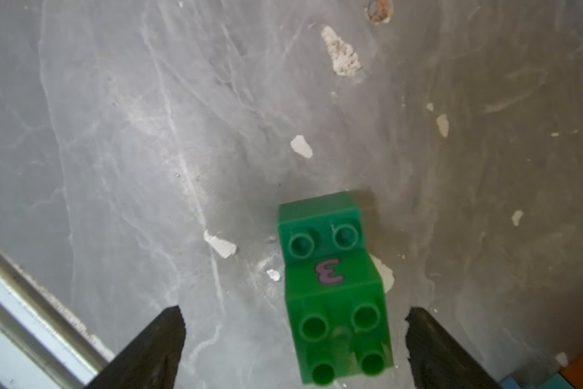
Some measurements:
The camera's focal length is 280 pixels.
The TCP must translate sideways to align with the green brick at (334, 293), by 0.014 m to the right.
